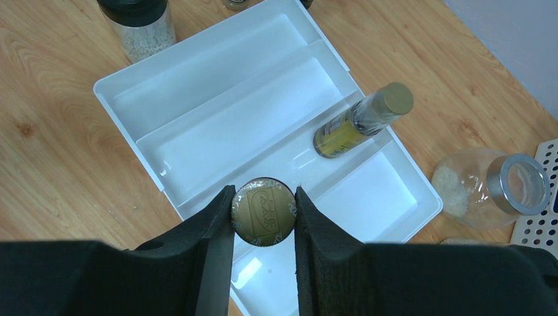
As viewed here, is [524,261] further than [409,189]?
No

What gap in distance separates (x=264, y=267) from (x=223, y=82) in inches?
9.17

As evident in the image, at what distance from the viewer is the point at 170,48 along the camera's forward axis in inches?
12.63

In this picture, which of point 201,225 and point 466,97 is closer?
point 201,225

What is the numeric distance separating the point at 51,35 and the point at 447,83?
548 millimetres

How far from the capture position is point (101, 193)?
309 mm

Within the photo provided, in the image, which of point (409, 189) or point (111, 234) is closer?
point (111, 234)

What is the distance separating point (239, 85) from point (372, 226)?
0.809 ft

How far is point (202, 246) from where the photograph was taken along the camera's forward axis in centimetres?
8.4

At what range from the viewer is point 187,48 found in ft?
1.109

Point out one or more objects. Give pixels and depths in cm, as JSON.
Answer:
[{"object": "upright yellow-labelled bottle", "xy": [265, 212], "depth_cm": 11.9}, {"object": "white divided tray", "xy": [218, 126], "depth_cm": 34.8}]

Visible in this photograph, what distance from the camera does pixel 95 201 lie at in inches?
12.05

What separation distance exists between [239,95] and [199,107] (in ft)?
0.183

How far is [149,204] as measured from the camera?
1.042 ft

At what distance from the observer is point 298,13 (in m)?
0.377

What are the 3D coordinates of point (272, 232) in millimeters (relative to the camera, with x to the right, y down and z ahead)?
(-2, 32, 118)

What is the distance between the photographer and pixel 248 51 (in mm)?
379

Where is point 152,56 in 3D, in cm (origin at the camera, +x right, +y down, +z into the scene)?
(-13.8, -11.1, 31.4)
